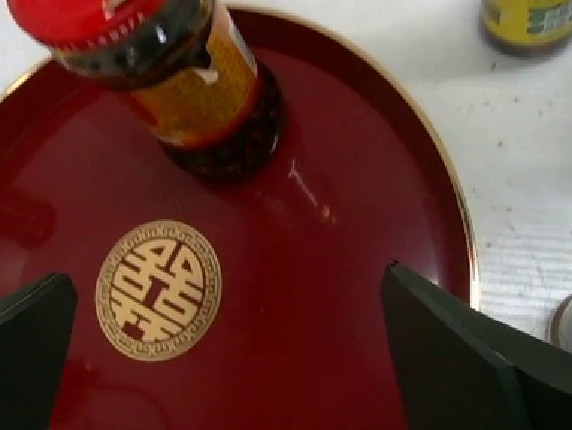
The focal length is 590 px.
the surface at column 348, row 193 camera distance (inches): 11.1
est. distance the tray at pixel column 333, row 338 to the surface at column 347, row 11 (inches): 6.8
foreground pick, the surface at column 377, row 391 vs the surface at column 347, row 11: surface at column 377, row 391
